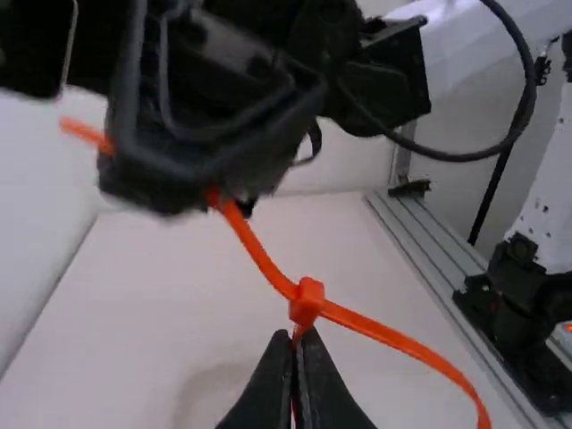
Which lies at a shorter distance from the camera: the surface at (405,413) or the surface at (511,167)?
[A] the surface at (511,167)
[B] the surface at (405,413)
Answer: B
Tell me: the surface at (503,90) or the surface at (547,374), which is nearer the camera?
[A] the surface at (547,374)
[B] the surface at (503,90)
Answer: A
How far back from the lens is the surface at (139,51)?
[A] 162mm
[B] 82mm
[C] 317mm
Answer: B
